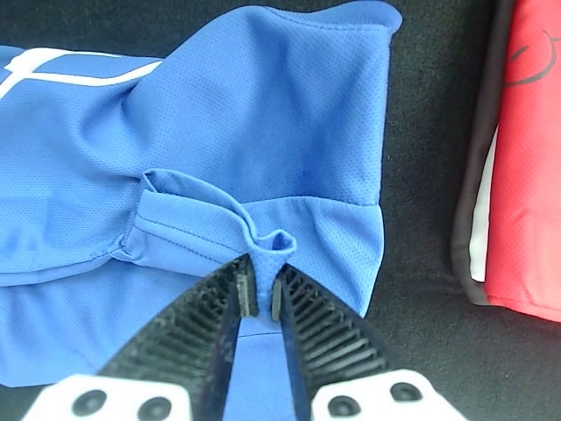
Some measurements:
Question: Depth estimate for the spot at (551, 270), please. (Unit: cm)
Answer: 15.2cm.

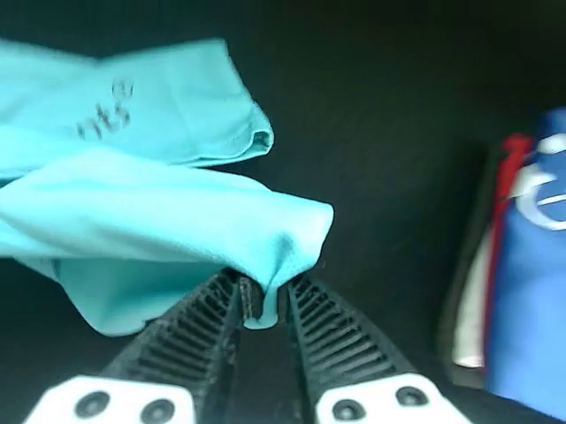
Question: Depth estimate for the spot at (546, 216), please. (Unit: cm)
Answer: 20.6cm.

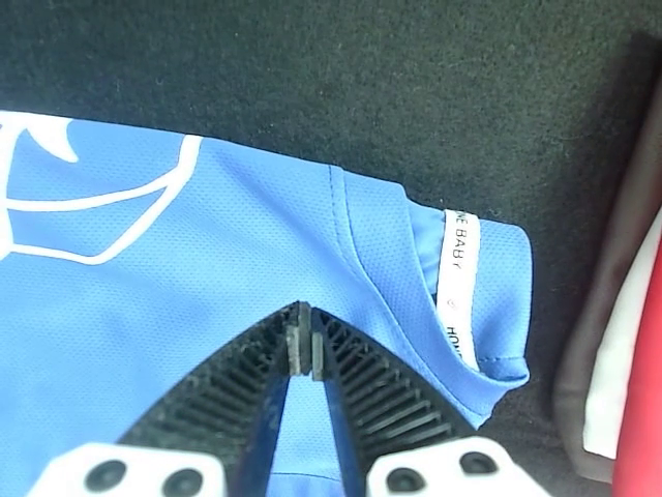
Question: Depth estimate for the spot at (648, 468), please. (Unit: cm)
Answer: 12.6cm.

